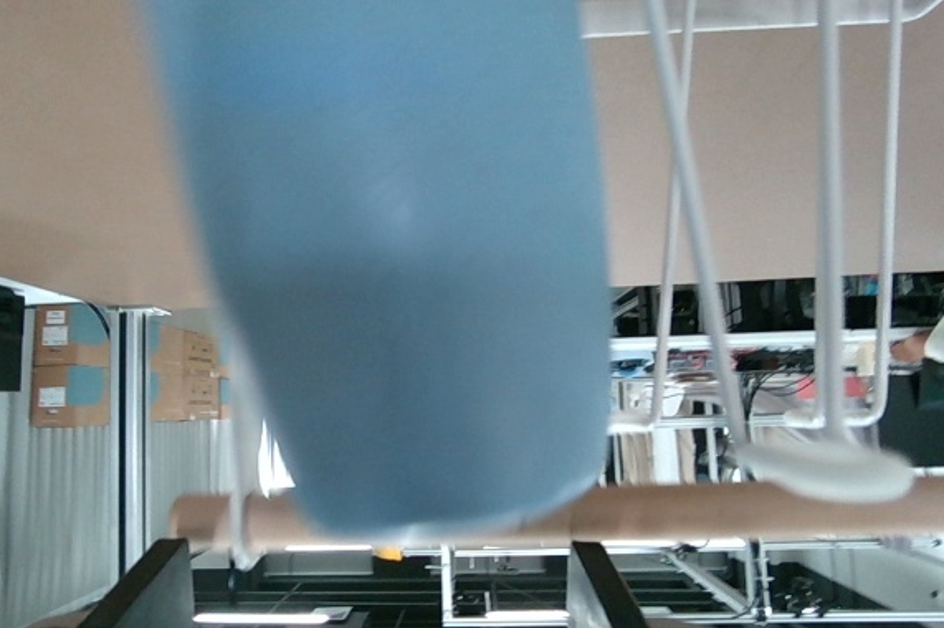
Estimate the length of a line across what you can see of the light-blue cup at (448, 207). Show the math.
Actual size ≈ 6.7 cm
Edge pixels: (206, 246), (603, 183)
Size in pixels = sqrt((603 - 206)^2 + (246 - 183)^2) = 402 px
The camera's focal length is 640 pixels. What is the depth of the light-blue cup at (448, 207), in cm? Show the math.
Distance = focal length * actual size / size in pixels = 640 * 6.7 / 402 = 10.7 cm
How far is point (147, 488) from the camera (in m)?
0.845
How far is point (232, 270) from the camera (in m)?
0.104
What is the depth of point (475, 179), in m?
0.101
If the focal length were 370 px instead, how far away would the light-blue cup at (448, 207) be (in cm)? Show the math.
Distance = focal length * actual size / size in pixels = 370 * 6.7 / 402 = 6.2 cm
